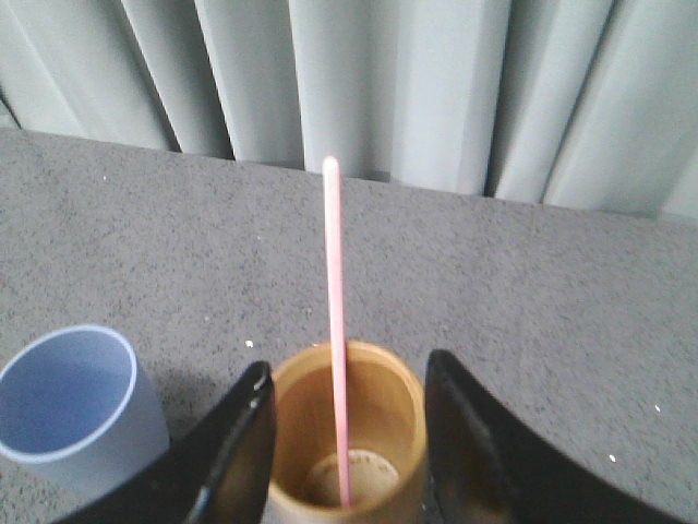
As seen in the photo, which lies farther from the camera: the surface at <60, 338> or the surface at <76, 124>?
The surface at <76, 124>.

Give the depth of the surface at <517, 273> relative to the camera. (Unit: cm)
45.9 centimetres.

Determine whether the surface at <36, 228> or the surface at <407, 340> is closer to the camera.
The surface at <407, 340>.

